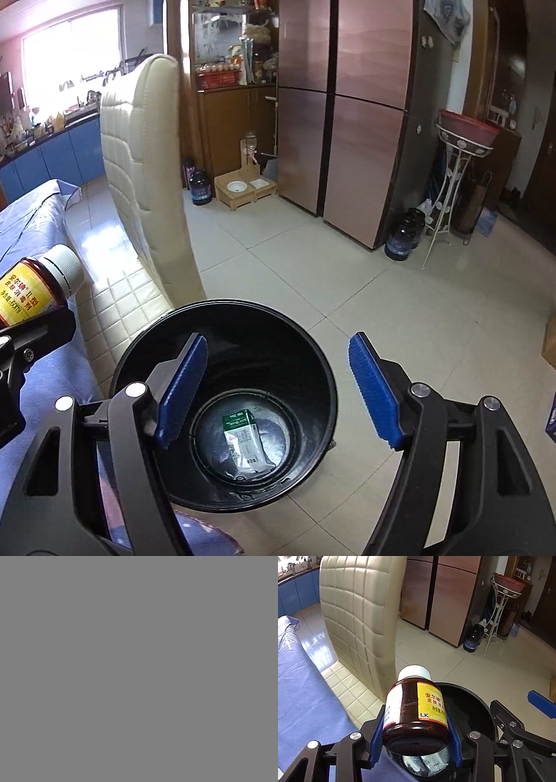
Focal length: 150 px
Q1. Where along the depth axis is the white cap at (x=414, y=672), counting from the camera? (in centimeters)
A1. ~11.6 cm.

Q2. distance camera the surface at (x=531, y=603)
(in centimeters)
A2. ~245.0 cm.

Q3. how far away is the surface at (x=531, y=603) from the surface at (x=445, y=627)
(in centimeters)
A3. ~282.2 cm.

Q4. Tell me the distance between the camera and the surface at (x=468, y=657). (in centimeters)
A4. ~143.8 cm.

